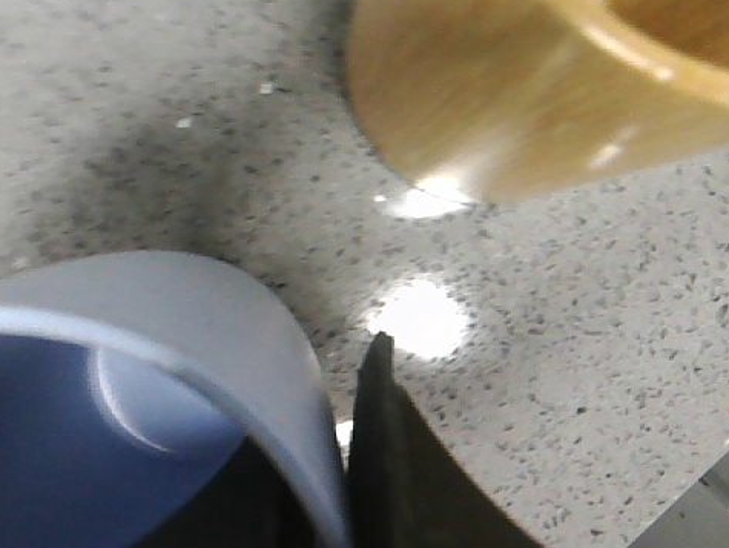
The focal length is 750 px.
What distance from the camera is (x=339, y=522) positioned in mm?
87

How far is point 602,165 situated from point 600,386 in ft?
0.358

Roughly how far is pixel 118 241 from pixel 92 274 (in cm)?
10.3

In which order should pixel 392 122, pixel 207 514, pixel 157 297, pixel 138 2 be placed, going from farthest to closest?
pixel 138 2 > pixel 392 122 > pixel 157 297 > pixel 207 514

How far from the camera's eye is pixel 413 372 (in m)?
0.209

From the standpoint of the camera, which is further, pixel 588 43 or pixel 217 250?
pixel 217 250

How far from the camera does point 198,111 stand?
20.3 cm

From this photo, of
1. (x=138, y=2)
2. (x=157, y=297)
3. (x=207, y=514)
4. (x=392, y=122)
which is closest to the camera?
(x=207, y=514)

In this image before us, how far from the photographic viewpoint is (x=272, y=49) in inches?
8.05

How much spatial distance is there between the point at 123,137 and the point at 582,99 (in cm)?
14.1

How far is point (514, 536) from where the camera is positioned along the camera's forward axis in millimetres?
78

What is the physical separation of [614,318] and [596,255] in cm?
1.9

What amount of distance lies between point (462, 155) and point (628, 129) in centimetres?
5.1

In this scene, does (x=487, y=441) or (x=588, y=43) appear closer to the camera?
(x=588, y=43)

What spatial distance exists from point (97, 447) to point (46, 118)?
8.8cm

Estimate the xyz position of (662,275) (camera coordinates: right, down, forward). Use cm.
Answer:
(8.4, 0.0, 21.6)

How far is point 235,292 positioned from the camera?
0.495 feet

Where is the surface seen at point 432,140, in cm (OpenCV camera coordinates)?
(1.4, -2.7, 15.1)

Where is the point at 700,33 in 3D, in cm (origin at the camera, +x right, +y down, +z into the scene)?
(7.5, -5.4, 17.1)

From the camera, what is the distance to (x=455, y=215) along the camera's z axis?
21.0 centimetres

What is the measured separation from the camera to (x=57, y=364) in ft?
0.542

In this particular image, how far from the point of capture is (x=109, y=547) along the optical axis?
0.496 feet

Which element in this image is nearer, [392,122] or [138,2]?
[392,122]
